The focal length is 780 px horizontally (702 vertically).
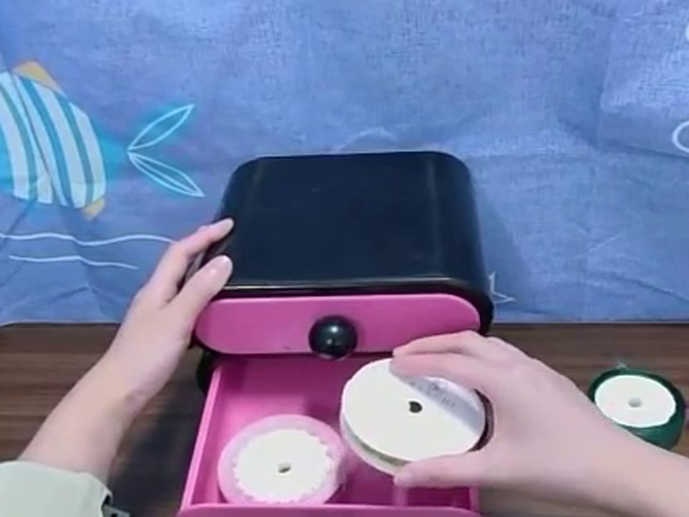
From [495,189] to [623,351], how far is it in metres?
0.185

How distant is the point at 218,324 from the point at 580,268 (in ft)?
1.099

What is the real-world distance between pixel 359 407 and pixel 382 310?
0.078 metres

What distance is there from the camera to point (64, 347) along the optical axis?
71.7cm

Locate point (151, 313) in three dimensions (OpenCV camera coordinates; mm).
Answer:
(-116, 37, 479)

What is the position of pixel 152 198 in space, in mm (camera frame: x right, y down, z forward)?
(-157, -54, 651)

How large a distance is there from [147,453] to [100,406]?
0.168 metres

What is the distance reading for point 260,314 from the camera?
492mm

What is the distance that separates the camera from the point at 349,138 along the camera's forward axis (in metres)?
0.615

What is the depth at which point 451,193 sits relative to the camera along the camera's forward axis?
1.879 ft

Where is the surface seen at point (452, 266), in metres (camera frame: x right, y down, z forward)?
(0.067, 0.005, 0.483)

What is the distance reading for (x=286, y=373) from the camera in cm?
55.8

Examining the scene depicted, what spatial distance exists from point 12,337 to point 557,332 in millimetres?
504

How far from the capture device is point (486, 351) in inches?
16.24

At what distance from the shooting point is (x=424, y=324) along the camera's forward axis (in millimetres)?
479

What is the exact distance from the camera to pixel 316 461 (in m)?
0.478

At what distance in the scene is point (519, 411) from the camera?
0.380 metres
